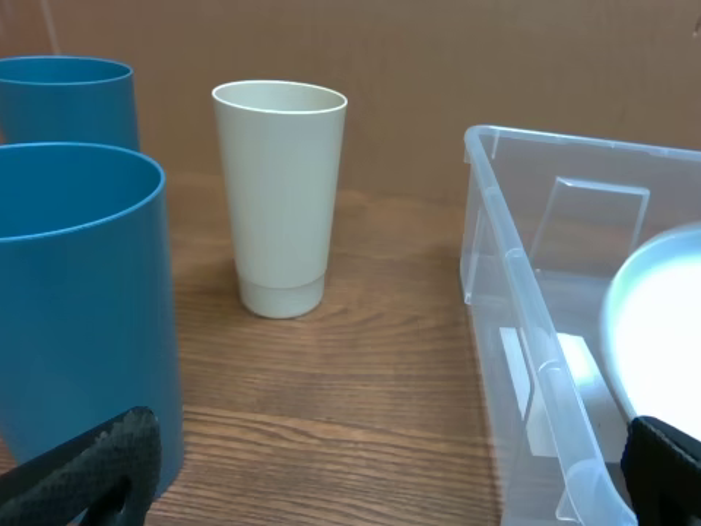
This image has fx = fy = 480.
I wonder if the surface at (345, 234) is further away from the camera than the surface at (136, 154).
(A) Yes (B) No

A

What is the direct line distance between the surface at (240, 75) and the surface at (136, 154)?
(A) 31.8 inches (B) 22.3 inches (C) 15.6 inches

C

depth of the surface at (441, 178)
(A) 23.6 inches (B) 16.4 inches

A

depth from camera for the surface at (457, 468)
(A) 3.8 inches (B) 6.4 inches (C) 10.8 inches

C

The surface at (240, 75) vs the surface at (286, 409): is the first one farther from the camera?
(A) Yes (B) No

A

distance from the surface at (457, 468) to the surface at (441, 178)?
(A) 42.1 inches (B) 15.7 inches (C) 25.7 inches (D) 9.6 inches

B

How long would a straight line from the surface at (286, 409) to the surface at (504, 50) be?
(A) 4.7 inches (B) 9.0 inches (C) 2.5 inches (D) 17.4 inches

D

How far is the surface at (504, 50) from where the picture was taken?
(A) 20.1 inches (B) 9.5 inches

A

